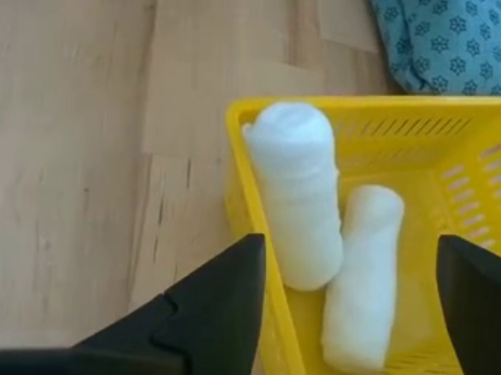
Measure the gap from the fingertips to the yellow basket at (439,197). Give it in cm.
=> 16.6cm
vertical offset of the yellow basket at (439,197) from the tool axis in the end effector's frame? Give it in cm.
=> down: 5.2cm
